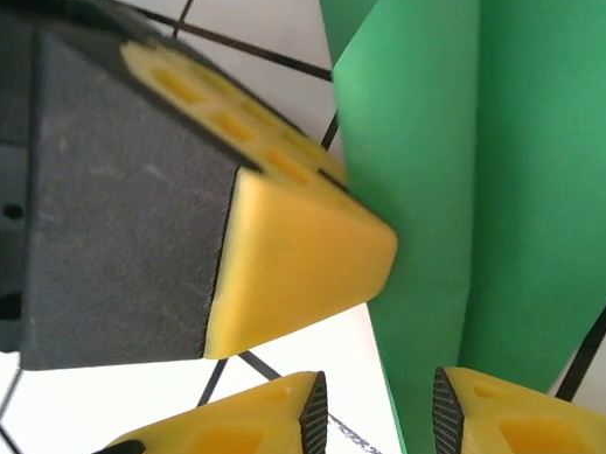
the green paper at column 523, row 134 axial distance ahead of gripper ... 6.1 centimetres
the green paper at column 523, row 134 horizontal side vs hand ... right
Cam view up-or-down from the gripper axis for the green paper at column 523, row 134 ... up
